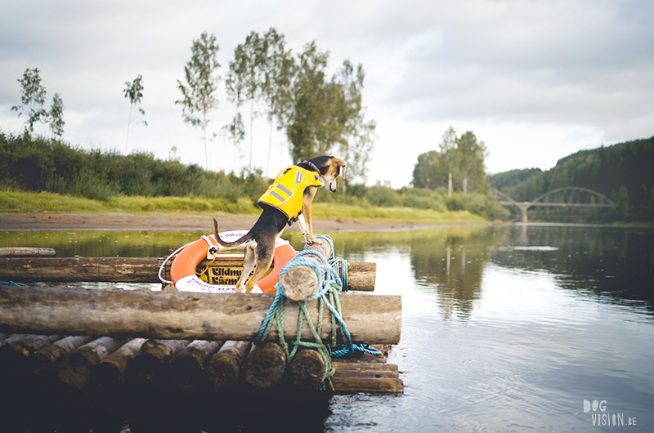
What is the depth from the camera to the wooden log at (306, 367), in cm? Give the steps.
Edges: (306, 349), (306, 389)
Actual span parallel to the image plane ≈ 31.1 cm
Span in pixels = 389 − 349 = 40 px
Focal length ≈ 430 px
Distance = focal length × actual span / span in pixels = 430 × 31.1 / 40 = 334.3 cm
